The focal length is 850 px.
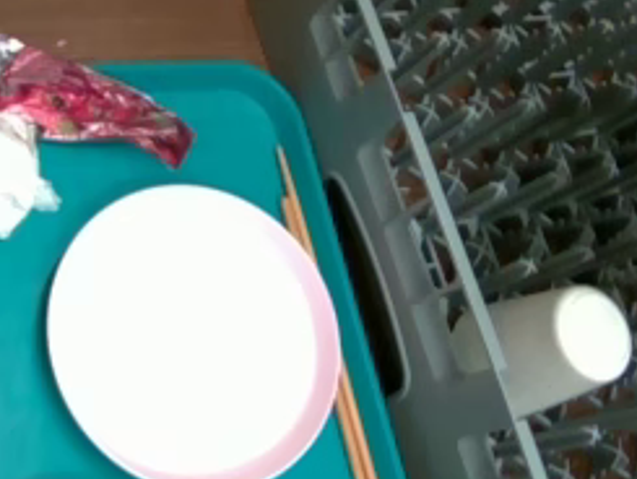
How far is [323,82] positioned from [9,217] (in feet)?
0.754

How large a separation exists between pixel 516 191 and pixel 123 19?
1.014 feet

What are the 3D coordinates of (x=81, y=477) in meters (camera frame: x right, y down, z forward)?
(-0.131, 0.132, 0.450)

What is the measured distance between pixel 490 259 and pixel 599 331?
0.434 feet

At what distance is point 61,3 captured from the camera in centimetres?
54.8

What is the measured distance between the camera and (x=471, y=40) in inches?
27.71

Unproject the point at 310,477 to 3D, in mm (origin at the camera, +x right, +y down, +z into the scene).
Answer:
(-6, 147, 522)

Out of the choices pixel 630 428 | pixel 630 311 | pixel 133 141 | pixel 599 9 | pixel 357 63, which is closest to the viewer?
pixel 133 141

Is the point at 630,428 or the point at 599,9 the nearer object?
the point at 630,428

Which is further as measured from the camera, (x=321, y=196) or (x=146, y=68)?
(x=321, y=196)

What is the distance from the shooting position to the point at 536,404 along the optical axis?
0.524 m

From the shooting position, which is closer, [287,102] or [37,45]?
[37,45]

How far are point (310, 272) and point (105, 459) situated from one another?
179 millimetres

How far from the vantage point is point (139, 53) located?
1.853 feet

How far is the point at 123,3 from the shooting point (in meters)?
0.573

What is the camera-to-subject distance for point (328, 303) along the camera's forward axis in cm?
55.3

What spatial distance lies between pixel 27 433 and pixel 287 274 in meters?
0.195

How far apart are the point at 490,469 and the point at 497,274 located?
0.166 m

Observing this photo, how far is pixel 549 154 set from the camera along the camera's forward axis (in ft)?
2.249

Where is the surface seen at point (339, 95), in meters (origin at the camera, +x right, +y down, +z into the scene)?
(0.011, -0.093, 0.565)

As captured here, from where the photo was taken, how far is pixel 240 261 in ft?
1.782

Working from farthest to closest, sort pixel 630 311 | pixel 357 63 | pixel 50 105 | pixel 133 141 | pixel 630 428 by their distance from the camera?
pixel 630 311 → pixel 630 428 → pixel 357 63 → pixel 133 141 → pixel 50 105

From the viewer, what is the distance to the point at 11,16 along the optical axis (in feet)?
1.725
